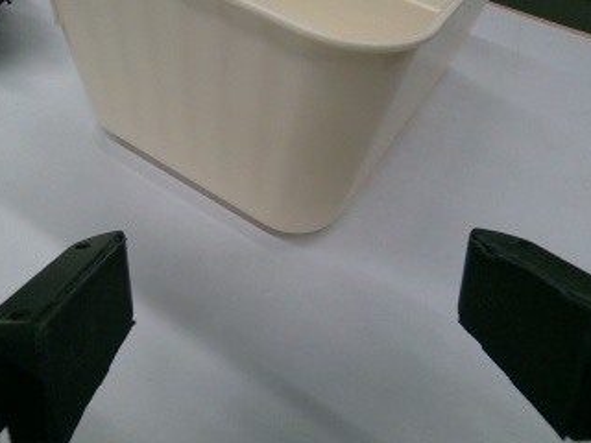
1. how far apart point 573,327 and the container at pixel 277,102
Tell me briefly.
Around 0.086 meters, point to point.
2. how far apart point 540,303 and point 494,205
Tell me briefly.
Around 0.148 meters, point to point.
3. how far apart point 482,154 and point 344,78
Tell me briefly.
Around 0.159 meters, point to point.
